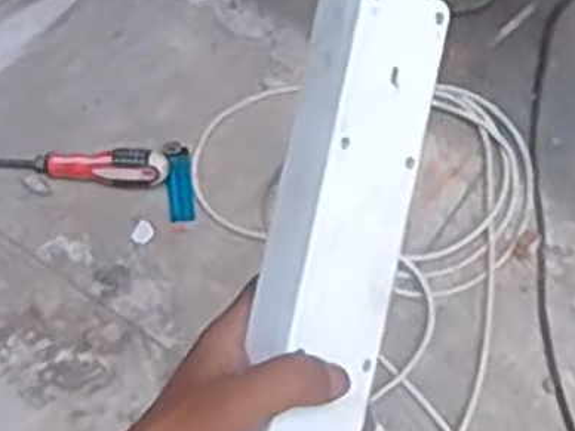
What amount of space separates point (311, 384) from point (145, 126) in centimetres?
56.7

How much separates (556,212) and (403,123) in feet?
1.647

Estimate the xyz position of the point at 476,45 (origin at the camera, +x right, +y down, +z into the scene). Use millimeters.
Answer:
(185, -168, 1036)

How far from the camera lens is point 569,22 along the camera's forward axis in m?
1.063

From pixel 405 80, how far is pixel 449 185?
18.85 inches

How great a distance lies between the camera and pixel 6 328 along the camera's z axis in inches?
35.47

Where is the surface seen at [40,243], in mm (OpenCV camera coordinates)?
(-224, 26, 936)

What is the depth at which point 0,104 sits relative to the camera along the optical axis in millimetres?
998

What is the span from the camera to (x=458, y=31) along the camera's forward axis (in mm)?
1039

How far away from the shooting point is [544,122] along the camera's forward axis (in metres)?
1.007

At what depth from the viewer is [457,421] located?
872 mm

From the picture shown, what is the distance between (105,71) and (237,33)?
0.451 feet

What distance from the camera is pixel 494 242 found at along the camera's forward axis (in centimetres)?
94.5

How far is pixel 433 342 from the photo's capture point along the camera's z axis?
902 millimetres

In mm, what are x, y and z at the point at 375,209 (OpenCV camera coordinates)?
(41, -3, 492)

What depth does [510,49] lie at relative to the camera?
104.0 cm

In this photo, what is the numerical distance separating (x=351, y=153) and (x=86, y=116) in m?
0.558
